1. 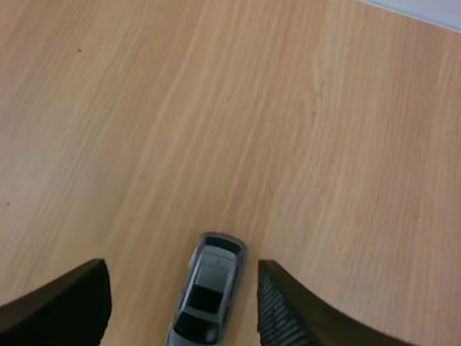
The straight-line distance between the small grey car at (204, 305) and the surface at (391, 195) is 12 centimeters.
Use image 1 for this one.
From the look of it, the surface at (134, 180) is 18 centimeters from the camera.
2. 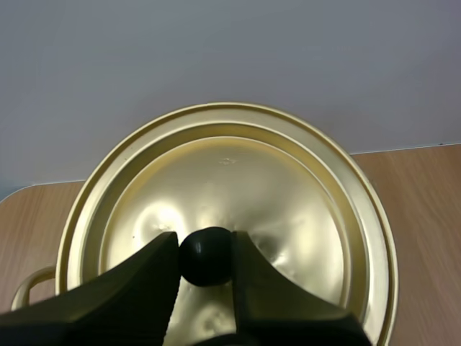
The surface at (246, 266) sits 8 centimeters from the camera.
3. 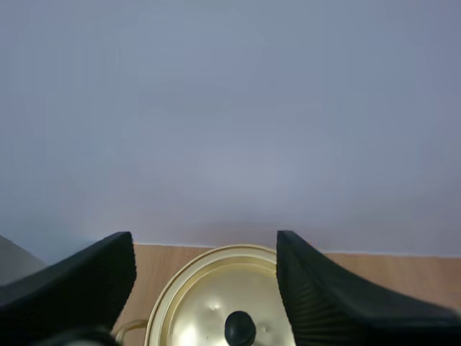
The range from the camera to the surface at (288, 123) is 21 centimeters.
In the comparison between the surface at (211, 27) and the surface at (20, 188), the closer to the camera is the surface at (211, 27).
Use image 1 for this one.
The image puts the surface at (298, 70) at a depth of 21 centimeters.
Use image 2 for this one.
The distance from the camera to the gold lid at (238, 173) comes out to 15 centimeters.
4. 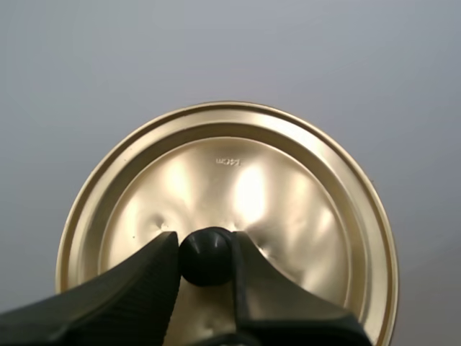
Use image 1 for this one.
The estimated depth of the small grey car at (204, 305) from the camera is 15 centimeters.
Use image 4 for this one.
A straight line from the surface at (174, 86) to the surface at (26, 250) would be 34 centimeters long.
